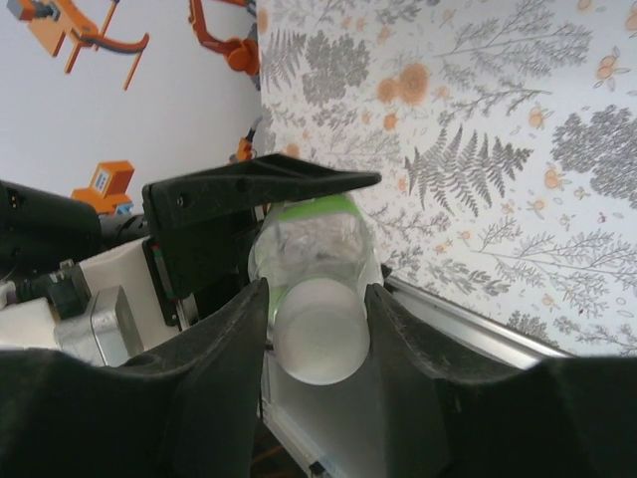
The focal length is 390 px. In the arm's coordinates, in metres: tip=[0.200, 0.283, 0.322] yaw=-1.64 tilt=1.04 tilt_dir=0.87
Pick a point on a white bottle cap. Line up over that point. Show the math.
White bottle cap: at (321, 333)
Where the gripper would land: (345, 278)
Gap right in the picture ≈ 0.020 m, after correcting for the viewing angle (in raw pixels, the point is left of the landing spot)
Gap up in the picture ≈ -0.005 m
Picture right, in the arm's axes = (cos(yaw), sin(yaw)) = (cos(-1.64), sin(-1.64)) = (-0.069, -0.998)
Picture up, in the arm's axes = (-sin(yaw), cos(yaw)) = (0.998, -0.069)
Move = gap right × picture right + gap up × picture up = 0.020 × (-0.069, -0.998) + (-0.005) × (0.998, -0.069) = (-0.006, -0.020) m
Goal = tip + move = (0.200, 0.283) + (-0.006, -0.020) = (0.194, 0.263) m
Distance to move = √((-0.006)² + (-0.020)²) = 0.021 m
Lined up before moving (within 0.02 m)? 0.021 ≥ 0.02, so no
